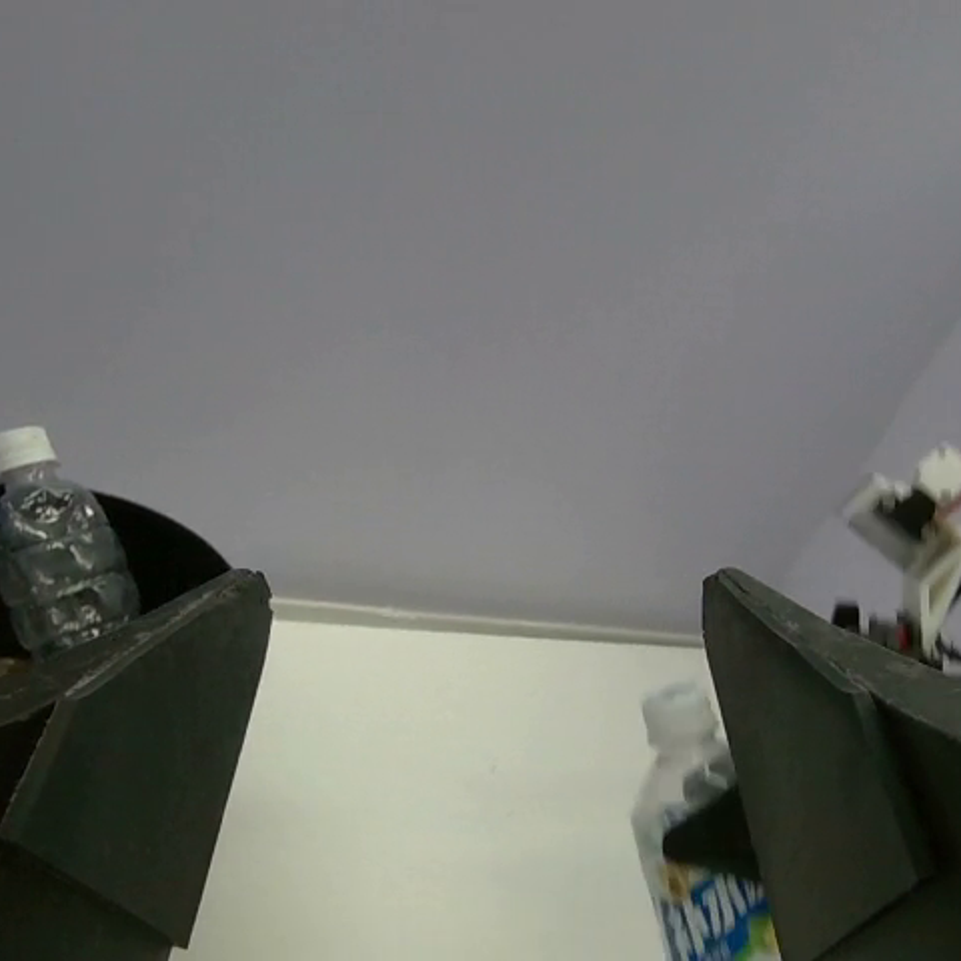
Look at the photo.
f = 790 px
the bottle at pixel column 67, row 589 side relative to gripper (left/right) = left
the white cap at pixel column 15, row 449 sideways correction (inches; count left as positive) = 10.2
